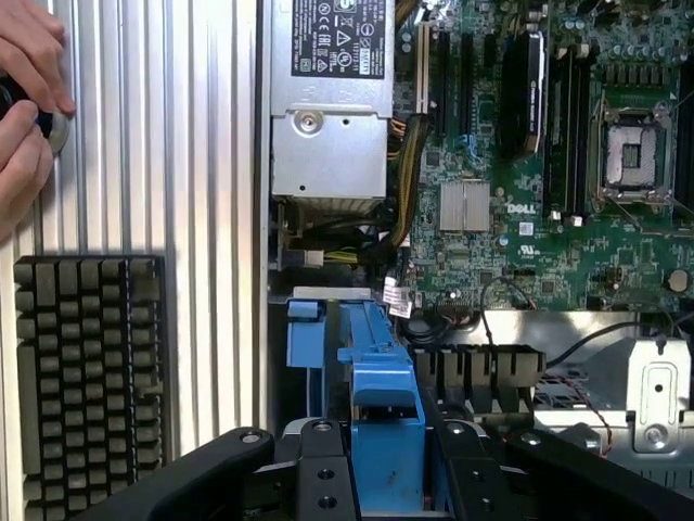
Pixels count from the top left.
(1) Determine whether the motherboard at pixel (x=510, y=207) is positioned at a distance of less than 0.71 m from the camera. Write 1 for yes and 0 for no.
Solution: 1
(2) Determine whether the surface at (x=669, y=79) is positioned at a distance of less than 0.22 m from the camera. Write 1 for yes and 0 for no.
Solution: 0
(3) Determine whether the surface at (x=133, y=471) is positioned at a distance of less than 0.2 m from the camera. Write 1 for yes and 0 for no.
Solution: 0
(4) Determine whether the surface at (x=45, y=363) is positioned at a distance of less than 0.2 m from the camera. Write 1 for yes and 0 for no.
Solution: 0
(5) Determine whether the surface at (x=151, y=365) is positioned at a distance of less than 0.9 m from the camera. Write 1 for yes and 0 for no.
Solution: 1
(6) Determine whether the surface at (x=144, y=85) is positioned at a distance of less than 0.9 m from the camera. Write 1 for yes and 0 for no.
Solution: 1
